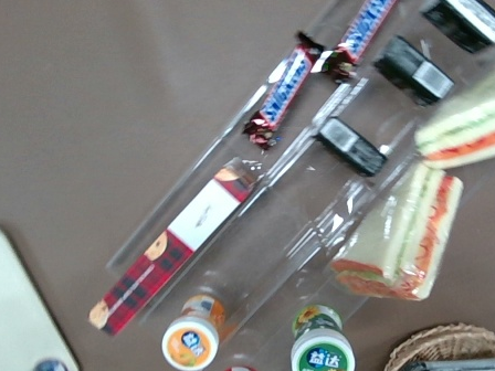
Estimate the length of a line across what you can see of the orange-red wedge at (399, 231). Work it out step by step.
Actual span ≈ 7.7 cm
Endpoints: (363, 219), (445, 248)
Span in the image = √((445 - 363)² + (248 - 219)²) = 87 px
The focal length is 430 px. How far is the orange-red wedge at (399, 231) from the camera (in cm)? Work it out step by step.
Depth = focal length × actual span / span in the image = 430 × 7.7 / 87 = 38.1 cm
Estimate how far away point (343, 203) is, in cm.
56.6
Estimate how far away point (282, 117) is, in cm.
51.6
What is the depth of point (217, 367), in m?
0.579
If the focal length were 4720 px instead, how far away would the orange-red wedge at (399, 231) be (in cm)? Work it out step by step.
Depth = focal length × actual span / span in the image = 4720 × 7.7 / 87 = 417.7 cm
